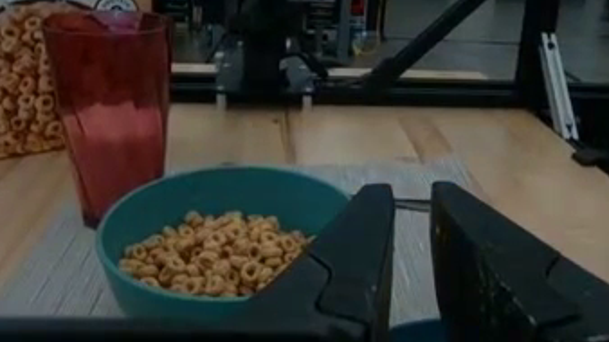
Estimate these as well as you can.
[request] What is the projected distance from the fingertips to the translucent pink cup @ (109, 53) along the approach direction? Tell me briefly.
[reply] Estimated 0.286 meters.
[request] Work out how far the gripper fingertips are from the bowl @ (285, 195). Tell me briefly.
[reply] 0.310 meters.
[request] Which way, and how far, should the hand shift sideways to be centered on the translucent pink cup? Tell me briefly.
[reply] Probably 0.186 meters left.
